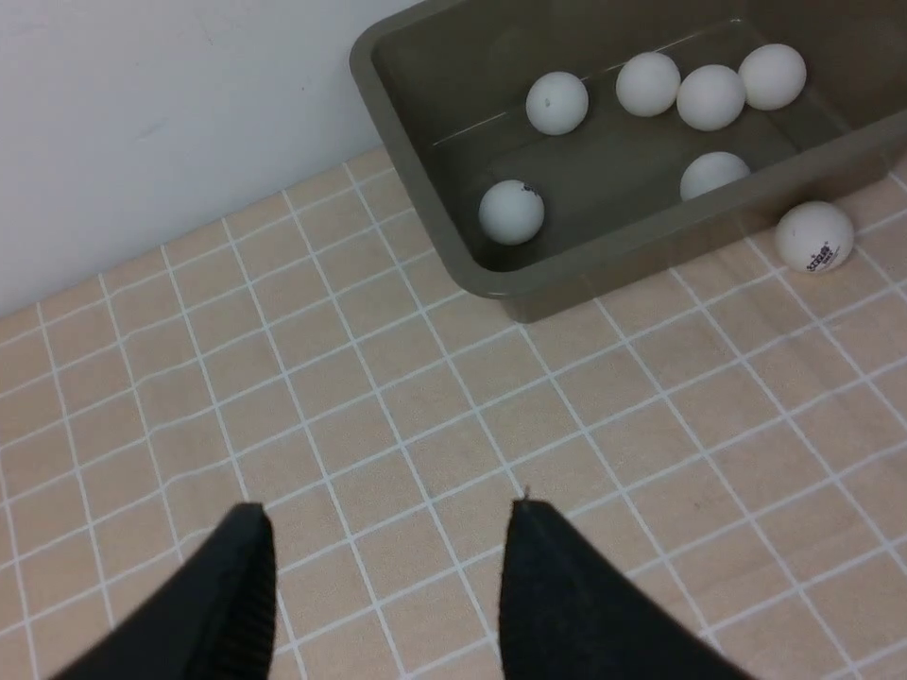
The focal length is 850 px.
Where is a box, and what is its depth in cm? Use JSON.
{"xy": [611, 260], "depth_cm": 42.5}
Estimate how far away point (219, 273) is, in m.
0.588
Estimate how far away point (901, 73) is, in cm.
48.5
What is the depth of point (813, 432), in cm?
44.9
